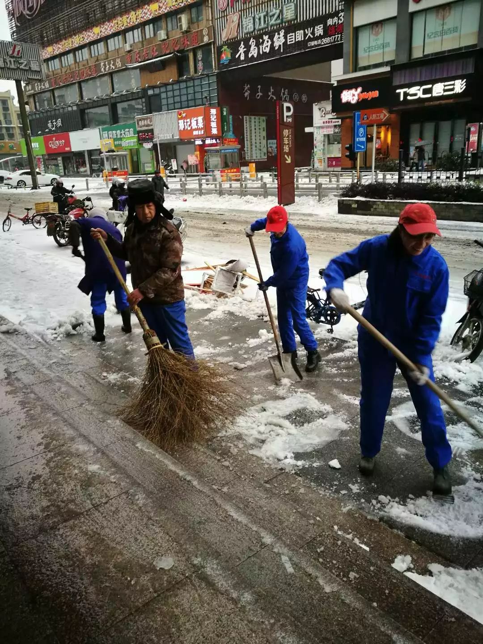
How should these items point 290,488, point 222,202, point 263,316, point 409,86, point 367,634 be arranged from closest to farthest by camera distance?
1. point 367,634
2. point 290,488
3. point 263,316
4. point 222,202
5. point 409,86

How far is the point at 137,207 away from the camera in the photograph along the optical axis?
387cm

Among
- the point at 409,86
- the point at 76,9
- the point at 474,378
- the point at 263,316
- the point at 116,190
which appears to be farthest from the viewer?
the point at 76,9

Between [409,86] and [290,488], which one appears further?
[409,86]

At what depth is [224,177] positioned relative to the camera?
88.3 ft

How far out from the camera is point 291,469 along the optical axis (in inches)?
130

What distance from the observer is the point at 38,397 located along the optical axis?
4477 mm

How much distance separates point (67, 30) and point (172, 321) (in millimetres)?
64237

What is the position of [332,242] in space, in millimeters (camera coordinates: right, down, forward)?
(2157, -1891, 11266)

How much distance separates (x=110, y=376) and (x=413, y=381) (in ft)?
10.6

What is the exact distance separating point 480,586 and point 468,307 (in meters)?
3.20

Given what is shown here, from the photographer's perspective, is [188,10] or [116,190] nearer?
[116,190]

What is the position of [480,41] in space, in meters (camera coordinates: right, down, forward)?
(11.76, -13.81, 23.31)

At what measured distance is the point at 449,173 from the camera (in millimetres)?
13898

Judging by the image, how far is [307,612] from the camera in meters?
2.19

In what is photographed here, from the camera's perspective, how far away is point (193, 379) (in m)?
3.93

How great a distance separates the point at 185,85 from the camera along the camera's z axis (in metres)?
43.5

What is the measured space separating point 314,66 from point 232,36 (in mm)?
9237

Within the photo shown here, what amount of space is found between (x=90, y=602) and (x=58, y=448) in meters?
1.53

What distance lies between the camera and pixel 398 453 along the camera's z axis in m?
3.45

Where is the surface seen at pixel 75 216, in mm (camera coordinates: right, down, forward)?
(-2147, -1365, 6129)

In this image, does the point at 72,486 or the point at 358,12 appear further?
the point at 358,12

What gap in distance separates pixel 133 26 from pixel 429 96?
34340mm
